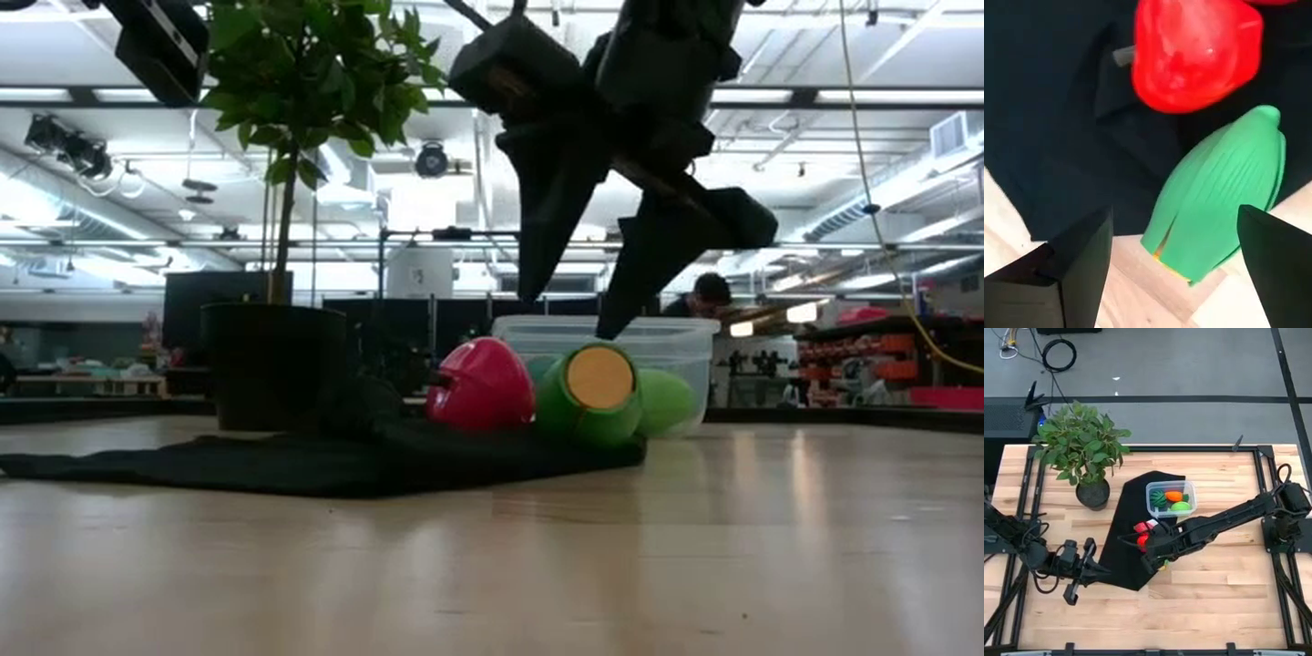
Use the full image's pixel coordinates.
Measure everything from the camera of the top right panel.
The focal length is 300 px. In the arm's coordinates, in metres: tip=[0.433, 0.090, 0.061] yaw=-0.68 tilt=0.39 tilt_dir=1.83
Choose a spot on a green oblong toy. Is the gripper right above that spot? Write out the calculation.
Green oblong toy: pixel (1217, 193)
Where the gripper would land: (1190, 204)
Error right in the picture ≈ 0.011 m
Error up in the picture ≈ 0.005 m
Picture right, in the arm's axes = (cos(yaw), sin(yaw)) = (cos(-0.68), sin(-0.68)) = (0.778, -0.629)
Picture up, in the arm's axes = (-sin(yaw), cos(yaw)) = (0.629, 0.778)
Move = error right × picture right + error up × picture up = 0.011 × (0.778, -0.629) + 0.005 × (0.629, 0.778) = (0.012, -0.003) m
New position = tip + move = (0.433, 0.090) + (0.012, -0.003) = (0.445, 0.087) m
Distance to move = √(0.012² + (-0.003)²) = 0.012 m
Lined up (within 0.02 m)? 0.012 < 0.02, so yes
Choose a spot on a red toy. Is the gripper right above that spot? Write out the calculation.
Red toy: pixel (1195, 47)
Where the gripper would land: (1190, 204)
Error right in the picture ≈ 0.002 m
Error up in the picture ≈ 0.065 m
Picture right, in the arm's axes = (cos(yaw), sin(yaw)) = (cos(-0.68), sin(-0.68)) = (0.778, -0.629)
Picture up, in the arm's axes = (-sin(yaw), cos(yaw)) = (0.629, 0.778)
Move = error right × picture right + error up × picture up = 0.002 × (0.778, -0.629) + 0.065 × (0.629, 0.778) = (0.042, 0.049) m
New position = tip + move = (0.433, 0.090) + (0.042, 0.049) = (0.475, 0.139) m
Distance to move = √(0.042² + 0.049²) = 0.065 m
Lined up (within 0.02 m)? 0.065 ≥ 0.02, so no
